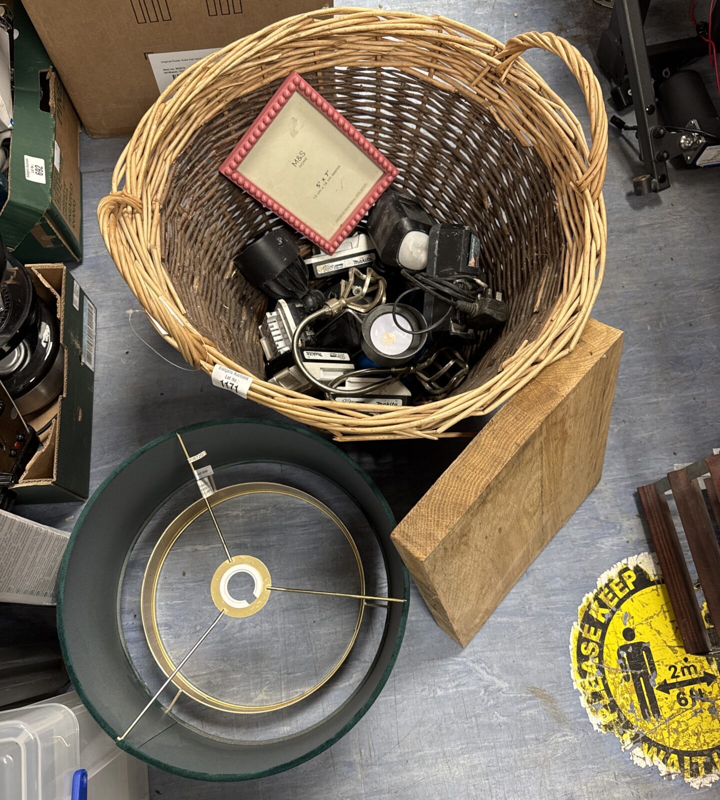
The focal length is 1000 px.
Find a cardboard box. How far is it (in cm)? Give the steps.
Position in the image: (73, 402)
Edges: (58, 501), (68, 270)
Apparent size = sqrt((68 - 58)^2 + (501 - 270)^2) = 231 px
Actual size ≈ 33.3 cm
Depth = focal length * actual size / apparent size = 1000 * 33.3 / 231 = 144.2 cm
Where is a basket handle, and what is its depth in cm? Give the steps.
Position in the image: (586, 87)
Edges: (535, 31), (601, 191)
Apparent size = sqrt((601 - 535)^2 + (191 - 31)^2) = 173 px
Actual size ≈ 20.7 cm
Depth = focal length * actual size / apparent size = 1000 * 20.7 / 173 = 119.7 cm
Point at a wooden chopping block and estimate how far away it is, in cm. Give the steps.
Position in the image: (512, 487)
Edges: (430, 610), (620, 331)
Apparent size = sqrt((620 - 430)^2 + (610 - 331)^2) = 338 px
Actual size ≈ 41.5 cm
Depth = focal length * actual size / apparent size = 1000 * 41.5 / 338 = 122.8 cm
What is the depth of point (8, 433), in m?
1.395
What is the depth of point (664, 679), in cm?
143.5
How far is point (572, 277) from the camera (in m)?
1.218
